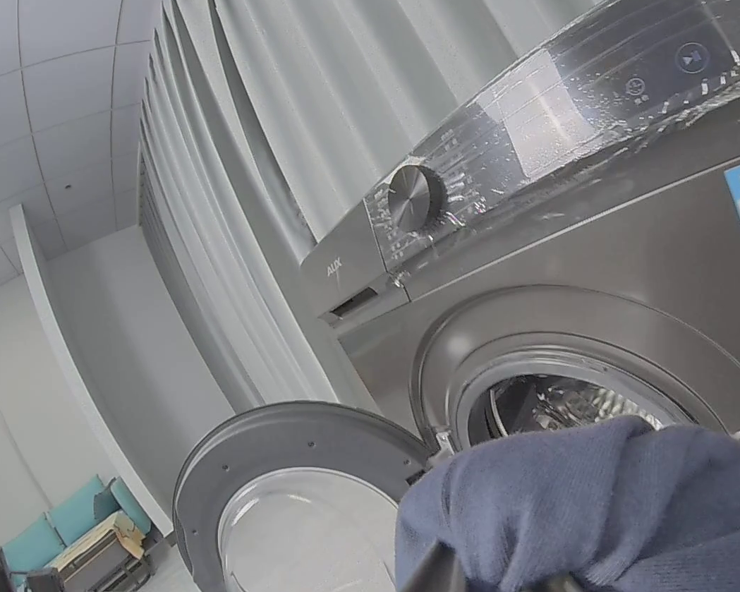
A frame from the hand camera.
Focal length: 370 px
Seen from the camera, which is farther off, the point at (338, 373) or the point at (374, 28)?
point at (338, 373)
Seen from the camera, which is farther off, the point at (456, 338) or the point at (717, 77)?
point at (456, 338)
Seen from the camera, which is farther off, the point at (213, 388) or the point at (262, 314)?
point at (213, 388)
How far does the point at (477, 109) lie from the point of view of this shot (centimetres)? A rough figure will do. Number only.
26
Based on this photo, what's the distance between the point at (262, 314) and the point at (477, 109) (centimetres)? A rough figure will do. Number only.
164
